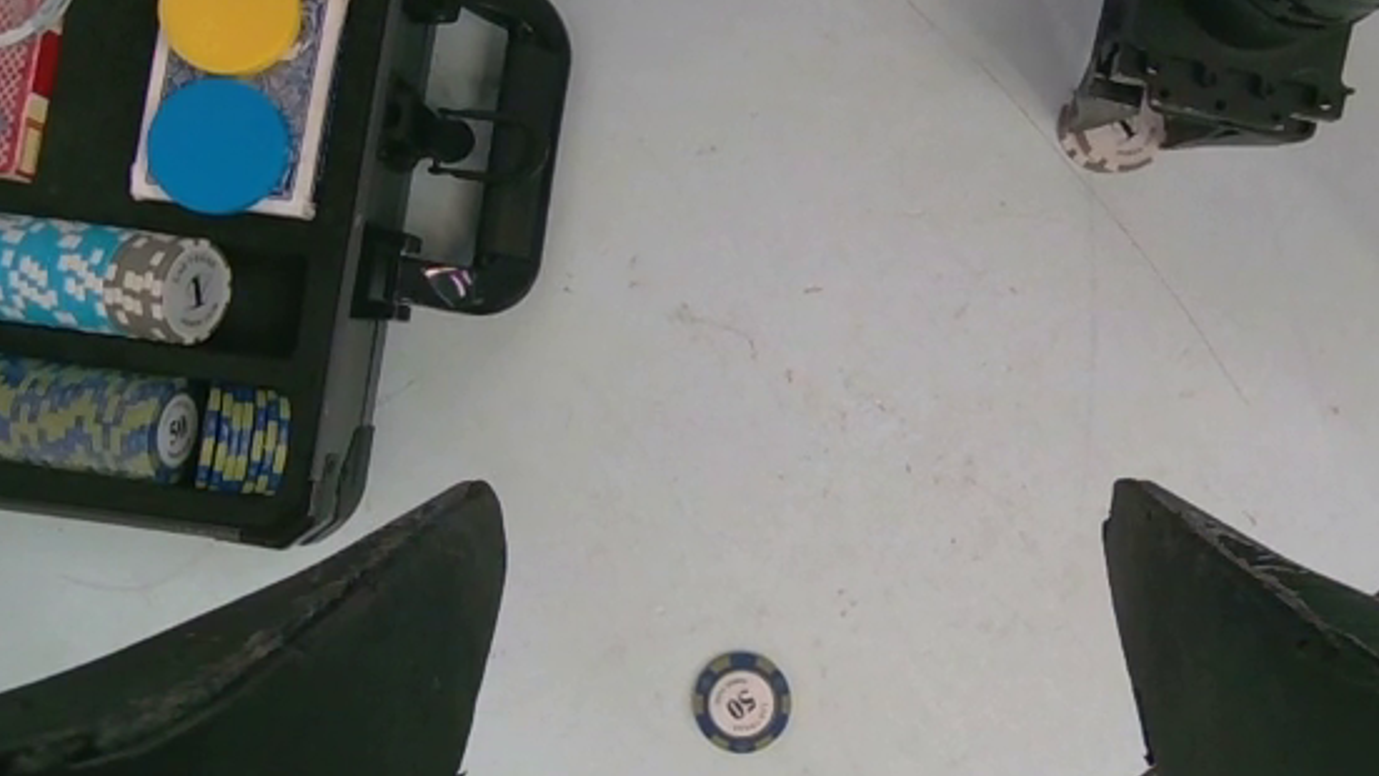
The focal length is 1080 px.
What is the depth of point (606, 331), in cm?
45.3
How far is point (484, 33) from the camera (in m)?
0.449
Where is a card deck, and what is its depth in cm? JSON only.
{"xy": [319, 111], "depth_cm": 39.9}
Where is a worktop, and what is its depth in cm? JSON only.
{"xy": [874, 269], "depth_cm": 45.7}
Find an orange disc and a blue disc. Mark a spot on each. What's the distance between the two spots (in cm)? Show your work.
Orange disc: pixel (234, 8), depth ≈ 39.4 cm
Blue disc: pixel (216, 146), depth ≈ 39.1 cm
Difference across the image ≈ 5.2 cm
Depth difference = 39.4 − 39.1 = 0.3 cm
Total distance = √(difference across the image² + depth difference²) = √(5.2² + 0.3²) = 5.2 cm
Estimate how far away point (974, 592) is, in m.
0.447
